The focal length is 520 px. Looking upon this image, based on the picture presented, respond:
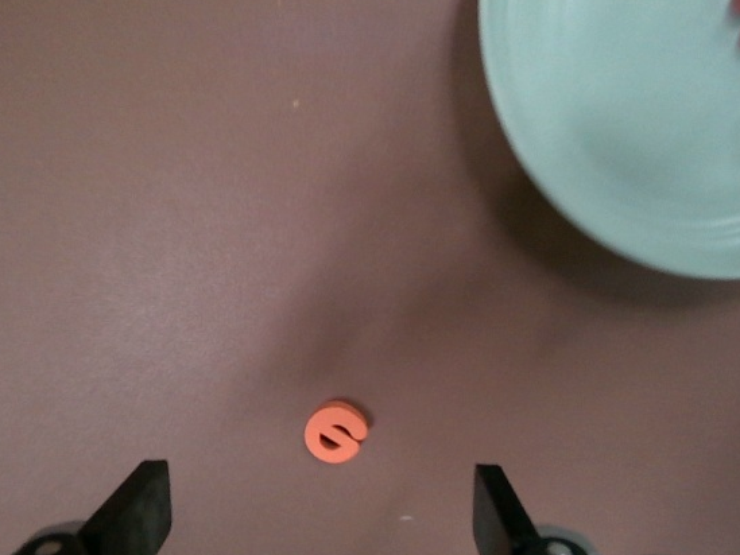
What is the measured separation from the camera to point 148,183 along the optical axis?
8.39 inches

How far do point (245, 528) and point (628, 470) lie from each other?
0.176 meters

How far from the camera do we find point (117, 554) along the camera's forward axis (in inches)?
4.53

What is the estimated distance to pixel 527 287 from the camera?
0.223 metres

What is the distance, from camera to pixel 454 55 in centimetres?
21.0

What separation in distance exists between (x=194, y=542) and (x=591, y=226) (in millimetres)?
216

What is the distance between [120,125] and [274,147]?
0.207ft

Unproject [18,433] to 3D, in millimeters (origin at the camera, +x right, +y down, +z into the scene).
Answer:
(-155, 69, 224)

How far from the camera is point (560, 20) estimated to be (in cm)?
20.5

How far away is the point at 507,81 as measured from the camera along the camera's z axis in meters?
0.193

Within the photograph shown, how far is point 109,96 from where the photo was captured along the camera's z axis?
209mm

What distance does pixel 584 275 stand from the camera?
0.223 metres

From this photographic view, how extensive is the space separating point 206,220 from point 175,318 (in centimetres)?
4.4

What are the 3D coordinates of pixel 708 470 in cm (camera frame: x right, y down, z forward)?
(15.4, 8.8, 23.6)

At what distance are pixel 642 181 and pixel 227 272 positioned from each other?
174mm

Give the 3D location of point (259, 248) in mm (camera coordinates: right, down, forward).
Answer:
(-46, -12, 218)

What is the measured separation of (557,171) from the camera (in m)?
0.197

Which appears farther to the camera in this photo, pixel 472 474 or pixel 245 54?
pixel 472 474

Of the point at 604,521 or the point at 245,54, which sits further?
the point at 604,521

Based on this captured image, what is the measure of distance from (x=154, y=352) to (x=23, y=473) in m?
0.083

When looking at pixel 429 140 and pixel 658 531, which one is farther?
pixel 658 531
